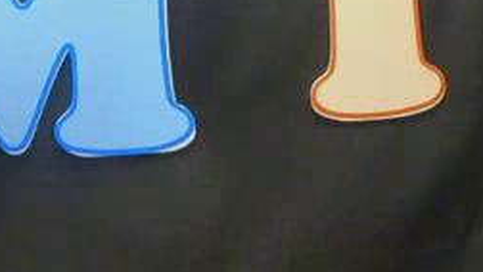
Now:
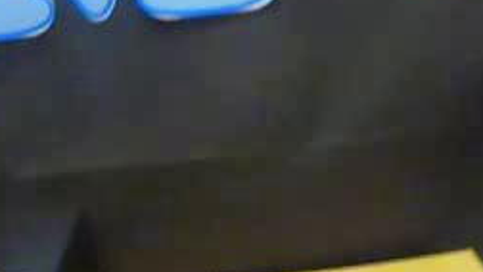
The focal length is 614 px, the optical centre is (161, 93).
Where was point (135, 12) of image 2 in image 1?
[52, 148]
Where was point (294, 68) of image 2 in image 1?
[207, 208]
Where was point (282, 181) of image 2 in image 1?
out of view
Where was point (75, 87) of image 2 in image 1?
out of view
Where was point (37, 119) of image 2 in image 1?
out of view
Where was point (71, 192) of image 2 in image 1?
out of view
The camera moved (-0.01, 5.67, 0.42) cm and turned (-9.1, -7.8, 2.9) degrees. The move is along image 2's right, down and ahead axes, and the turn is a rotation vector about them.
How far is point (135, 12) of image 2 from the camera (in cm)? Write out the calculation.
In image 1: (52, 148)
Lens distortion: too large to triangulate
Depth: about 58.8 cm
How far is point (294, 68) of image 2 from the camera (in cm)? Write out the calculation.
In image 1: (207, 208)
Lens distortion: too large to triangulate
Depth: about 59.7 cm
